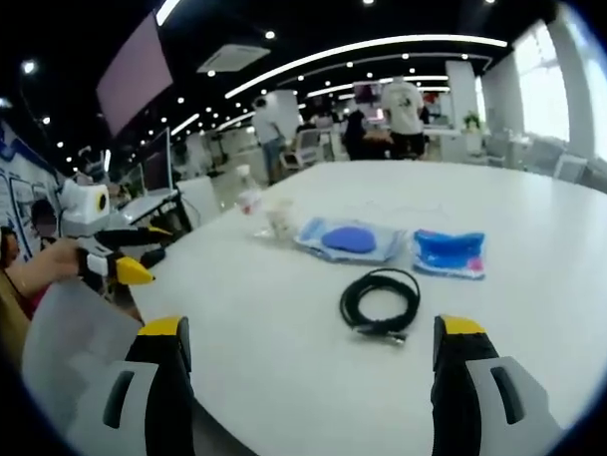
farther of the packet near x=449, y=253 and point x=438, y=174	Point x=438, y=174
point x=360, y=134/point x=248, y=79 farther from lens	Point x=248, y=79
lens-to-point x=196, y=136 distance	4.51 m
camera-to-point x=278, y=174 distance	3.66 m
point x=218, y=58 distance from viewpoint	2.22 m
